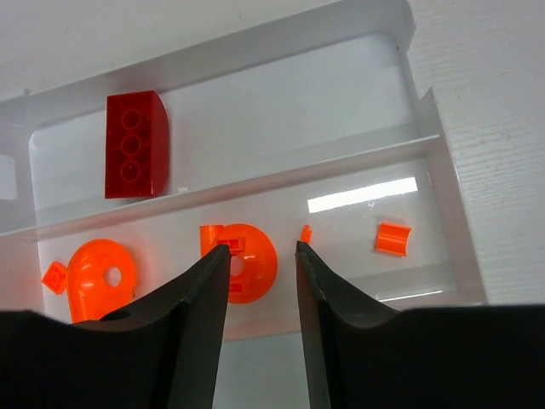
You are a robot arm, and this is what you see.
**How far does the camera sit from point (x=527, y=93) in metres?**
around 0.184 metres

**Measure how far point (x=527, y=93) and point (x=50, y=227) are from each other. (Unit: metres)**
around 0.286 metres

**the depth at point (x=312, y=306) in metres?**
around 0.083 metres

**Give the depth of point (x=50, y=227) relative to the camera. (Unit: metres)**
around 0.201 metres

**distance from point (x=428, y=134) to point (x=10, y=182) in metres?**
around 0.261 metres

